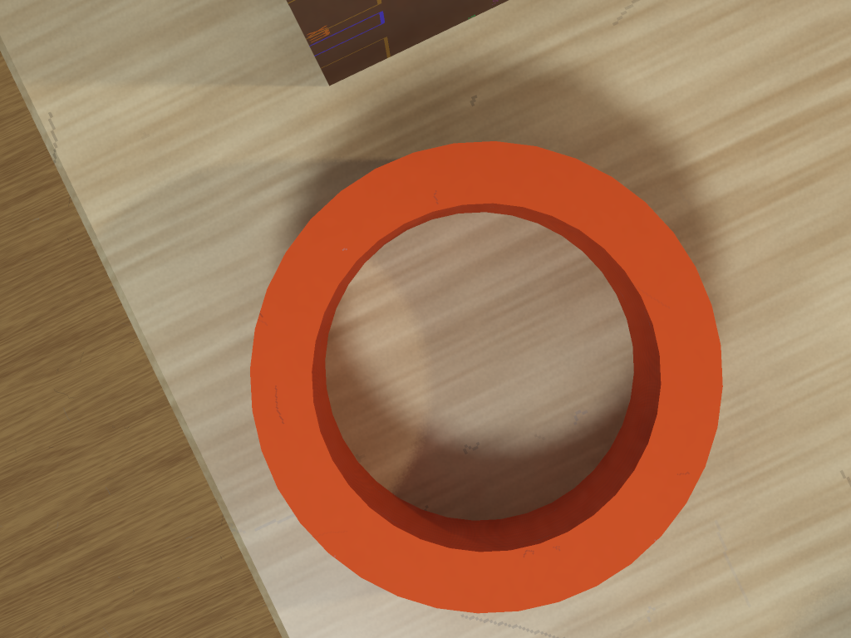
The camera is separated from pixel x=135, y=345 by 118.9 cm.
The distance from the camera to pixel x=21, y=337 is 118.9 cm.
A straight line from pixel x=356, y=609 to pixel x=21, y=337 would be 82.1 cm long.
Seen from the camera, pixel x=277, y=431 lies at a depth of 36.6 cm.
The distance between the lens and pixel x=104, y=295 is 118.9 cm.
